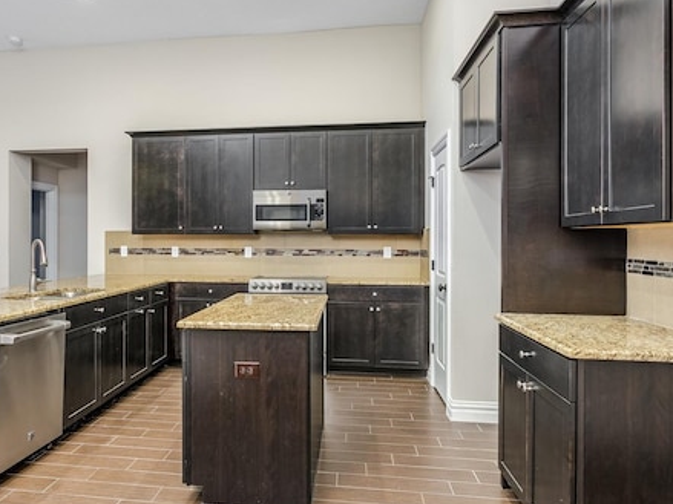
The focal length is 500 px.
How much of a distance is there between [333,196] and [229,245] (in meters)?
1.34

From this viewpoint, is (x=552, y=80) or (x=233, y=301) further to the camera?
(x=233, y=301)

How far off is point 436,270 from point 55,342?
306 centimetres

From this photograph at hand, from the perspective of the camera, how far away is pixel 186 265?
556 cm

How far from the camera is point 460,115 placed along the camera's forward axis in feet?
12.3

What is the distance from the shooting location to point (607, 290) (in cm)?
274

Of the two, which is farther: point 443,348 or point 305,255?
point 305,255

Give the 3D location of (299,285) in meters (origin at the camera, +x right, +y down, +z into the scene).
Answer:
(-0.37, 0.32, 4.87)

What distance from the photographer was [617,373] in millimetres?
1956

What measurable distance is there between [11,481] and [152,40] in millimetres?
4690

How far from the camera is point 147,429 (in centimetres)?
341

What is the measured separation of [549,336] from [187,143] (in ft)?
13.5

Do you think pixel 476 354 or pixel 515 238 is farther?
pixel 476 354

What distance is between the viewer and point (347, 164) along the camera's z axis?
200 inches

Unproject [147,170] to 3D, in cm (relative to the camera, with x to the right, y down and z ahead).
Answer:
(-204, -88, 519)

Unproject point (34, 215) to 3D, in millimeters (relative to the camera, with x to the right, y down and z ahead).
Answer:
(-4427, -537, 6888)

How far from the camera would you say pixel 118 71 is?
18.2 feet

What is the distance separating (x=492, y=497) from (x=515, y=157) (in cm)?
175

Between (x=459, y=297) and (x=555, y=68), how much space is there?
1.73 meters

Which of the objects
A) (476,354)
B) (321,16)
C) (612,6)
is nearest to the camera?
(612,6)

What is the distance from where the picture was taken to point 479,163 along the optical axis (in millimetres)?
3422

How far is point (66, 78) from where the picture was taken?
18.3 ft

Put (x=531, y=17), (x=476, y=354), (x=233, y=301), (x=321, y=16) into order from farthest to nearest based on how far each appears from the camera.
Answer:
1. (x=321, y=16)
2. (x=476, y=354)
3. (x=233, y=301)
4. (x=531, y=17)
